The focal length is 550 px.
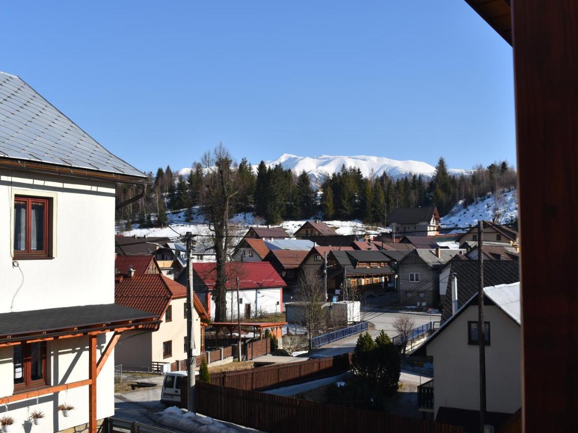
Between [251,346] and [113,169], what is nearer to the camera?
[113,169]

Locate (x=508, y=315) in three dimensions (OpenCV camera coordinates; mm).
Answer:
(7370, 3335, 18425)

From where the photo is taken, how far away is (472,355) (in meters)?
19.8

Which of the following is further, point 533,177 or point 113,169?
point 113,169

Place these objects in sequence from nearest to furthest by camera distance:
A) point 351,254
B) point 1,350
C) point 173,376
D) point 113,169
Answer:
point 1,350 < point 113,169 < point 173,376 < point 351,254

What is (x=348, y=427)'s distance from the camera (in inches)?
683

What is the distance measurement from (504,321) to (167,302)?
18504 mm

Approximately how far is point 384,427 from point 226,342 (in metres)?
24.3

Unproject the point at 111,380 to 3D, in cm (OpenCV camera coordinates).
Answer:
(-420, 388, 1308)

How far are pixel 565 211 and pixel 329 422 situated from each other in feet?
57.7

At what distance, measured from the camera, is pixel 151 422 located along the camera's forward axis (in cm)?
1986

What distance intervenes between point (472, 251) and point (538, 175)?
5742 centimetres

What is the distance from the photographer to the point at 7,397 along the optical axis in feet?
34.5

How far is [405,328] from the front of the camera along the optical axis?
36468 mm

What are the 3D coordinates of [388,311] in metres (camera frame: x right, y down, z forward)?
(9.86, 9.50, 54.60)

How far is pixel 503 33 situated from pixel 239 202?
149 ft

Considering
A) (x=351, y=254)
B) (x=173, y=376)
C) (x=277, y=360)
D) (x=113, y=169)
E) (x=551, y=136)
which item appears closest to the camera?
(x=551, y=136)

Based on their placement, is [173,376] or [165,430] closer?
[165,430]

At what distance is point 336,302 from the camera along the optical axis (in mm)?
46734

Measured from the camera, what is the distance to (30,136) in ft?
40.4

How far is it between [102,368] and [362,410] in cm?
822

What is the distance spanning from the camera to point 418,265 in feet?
193

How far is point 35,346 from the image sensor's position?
37.6 feet
